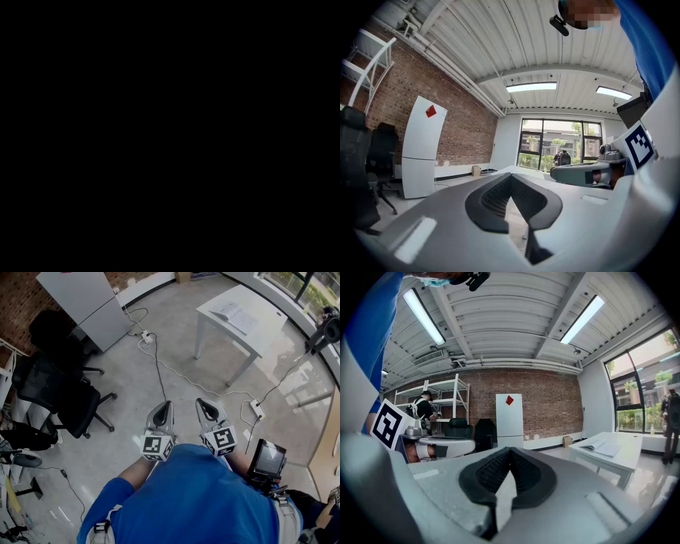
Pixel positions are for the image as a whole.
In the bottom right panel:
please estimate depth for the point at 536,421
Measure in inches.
roughly 90.1 inches
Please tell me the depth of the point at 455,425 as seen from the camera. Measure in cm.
roughly 126.9 centimeters
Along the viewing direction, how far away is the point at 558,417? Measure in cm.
roughly 235.3 centimeters
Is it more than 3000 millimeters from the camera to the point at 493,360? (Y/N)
N
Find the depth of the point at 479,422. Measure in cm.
roughly 208.2 centimeters
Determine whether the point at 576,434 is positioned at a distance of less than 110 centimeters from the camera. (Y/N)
N
